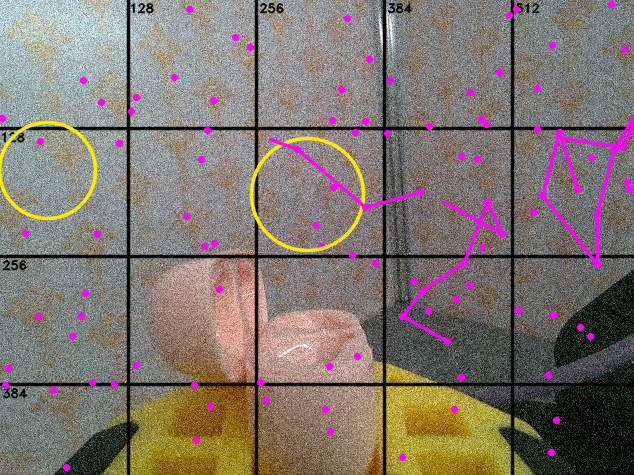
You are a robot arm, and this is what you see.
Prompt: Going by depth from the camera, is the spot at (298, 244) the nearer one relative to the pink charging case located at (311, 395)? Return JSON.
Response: {"estimate": false}

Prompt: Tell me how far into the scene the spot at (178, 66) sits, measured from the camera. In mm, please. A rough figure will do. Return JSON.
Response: {"estimate_mm": 559}

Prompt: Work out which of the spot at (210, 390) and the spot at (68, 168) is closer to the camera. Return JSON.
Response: {"estimate": "spot at (210, 390)"}

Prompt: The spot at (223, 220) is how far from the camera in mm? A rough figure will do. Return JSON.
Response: {"estimate_mm": 629}

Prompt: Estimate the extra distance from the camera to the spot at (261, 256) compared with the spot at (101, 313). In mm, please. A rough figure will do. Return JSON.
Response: {"estimate_mm": 162}

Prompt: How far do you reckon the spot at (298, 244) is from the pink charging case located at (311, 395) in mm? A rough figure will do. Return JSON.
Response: {"estimate_mm": 684}

